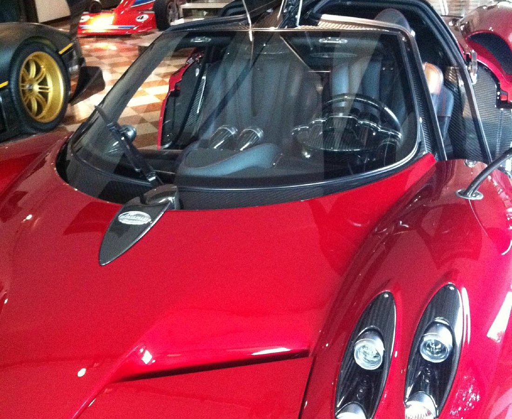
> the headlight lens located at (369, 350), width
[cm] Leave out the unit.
7.2
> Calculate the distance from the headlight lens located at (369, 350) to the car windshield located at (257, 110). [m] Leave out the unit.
1.183
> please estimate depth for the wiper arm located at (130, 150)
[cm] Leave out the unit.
258.2
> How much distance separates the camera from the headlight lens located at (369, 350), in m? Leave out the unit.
1.969
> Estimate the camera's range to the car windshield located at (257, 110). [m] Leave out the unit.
2.888
